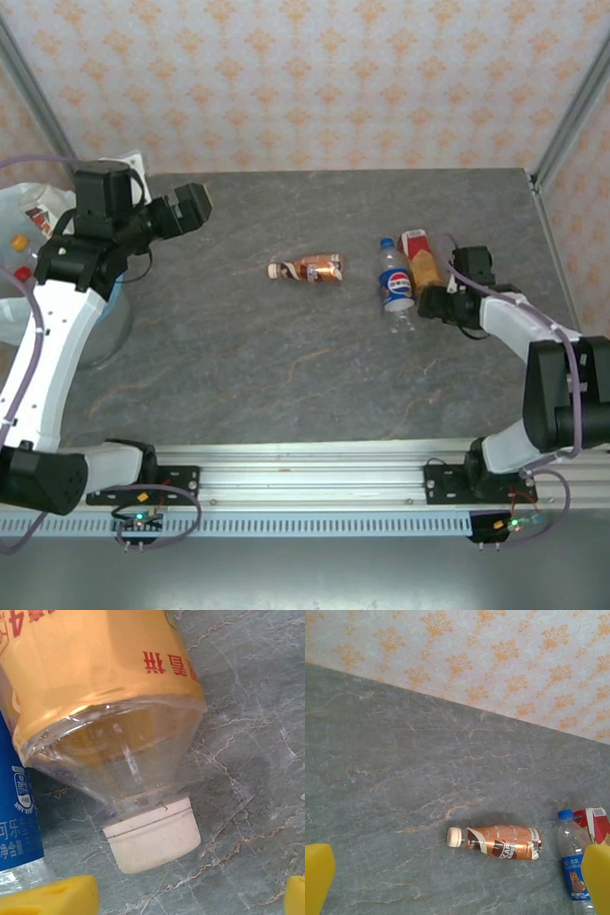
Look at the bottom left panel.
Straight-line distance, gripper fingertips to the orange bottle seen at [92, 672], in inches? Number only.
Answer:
2.8
